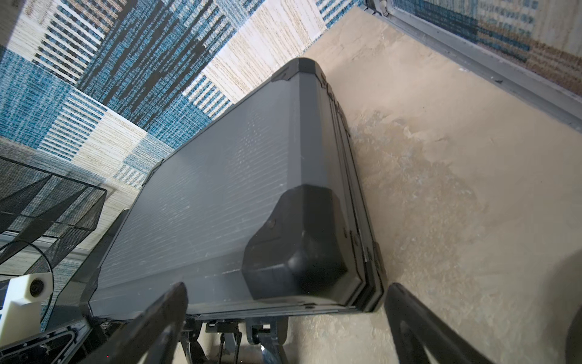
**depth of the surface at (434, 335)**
6.8 centimeters

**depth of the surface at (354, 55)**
32.0 centimeters

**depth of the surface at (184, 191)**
24.9 centimeters

